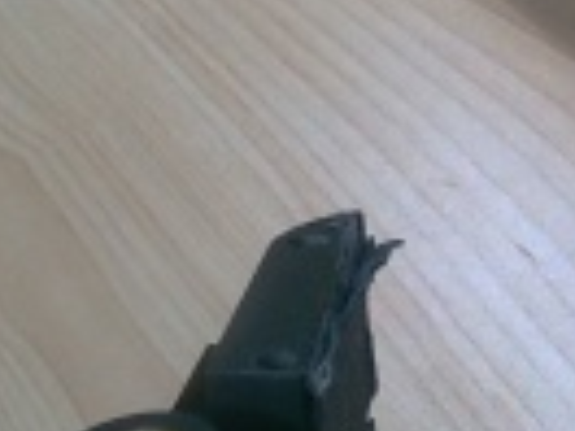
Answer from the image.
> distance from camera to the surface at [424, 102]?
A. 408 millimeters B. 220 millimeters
B
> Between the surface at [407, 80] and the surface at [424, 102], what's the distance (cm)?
0.9 centimeters
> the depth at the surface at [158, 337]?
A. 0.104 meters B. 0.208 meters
B
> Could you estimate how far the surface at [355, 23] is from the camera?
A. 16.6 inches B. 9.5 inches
B
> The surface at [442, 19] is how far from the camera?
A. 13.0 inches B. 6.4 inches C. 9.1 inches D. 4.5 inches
C
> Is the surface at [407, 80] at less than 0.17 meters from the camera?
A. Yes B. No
B
